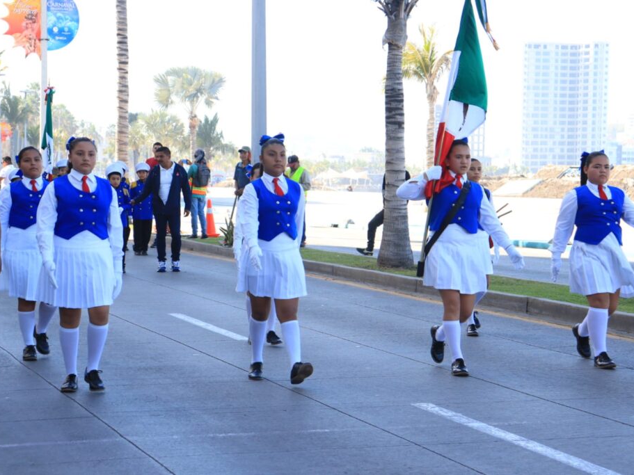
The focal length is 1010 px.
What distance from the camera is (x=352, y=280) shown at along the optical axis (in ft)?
53.5

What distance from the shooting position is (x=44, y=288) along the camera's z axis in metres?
7.55

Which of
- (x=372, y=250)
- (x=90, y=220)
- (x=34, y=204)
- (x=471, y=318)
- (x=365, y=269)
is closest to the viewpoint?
(x=90, y=220)

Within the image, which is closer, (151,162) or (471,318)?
(471,318)

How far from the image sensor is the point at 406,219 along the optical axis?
16723 millimetres

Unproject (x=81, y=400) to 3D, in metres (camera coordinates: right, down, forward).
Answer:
(-1.70, 1.17, 7.29)

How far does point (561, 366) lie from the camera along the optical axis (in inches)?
350

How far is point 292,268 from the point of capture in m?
7.83

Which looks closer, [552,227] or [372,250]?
[372,250]

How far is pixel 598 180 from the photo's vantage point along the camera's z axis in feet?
29.2

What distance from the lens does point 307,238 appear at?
26093 millimetres

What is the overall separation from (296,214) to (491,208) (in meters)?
1.82

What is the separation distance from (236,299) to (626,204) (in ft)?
19.8

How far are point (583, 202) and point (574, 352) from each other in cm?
162

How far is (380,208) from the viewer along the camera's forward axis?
51.6 meters

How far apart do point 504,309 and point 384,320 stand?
187 centimetres

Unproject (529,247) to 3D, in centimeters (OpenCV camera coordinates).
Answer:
(522, 26, 2490)

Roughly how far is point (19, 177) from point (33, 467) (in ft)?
15.2

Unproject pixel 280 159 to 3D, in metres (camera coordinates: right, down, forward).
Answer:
(-0.28, -0.61, 7.90)

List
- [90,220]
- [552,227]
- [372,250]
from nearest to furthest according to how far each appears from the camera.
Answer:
[90,220] → [372,250] → [552,227]

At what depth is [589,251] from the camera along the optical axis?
8.79 meters

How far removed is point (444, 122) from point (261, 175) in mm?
3108
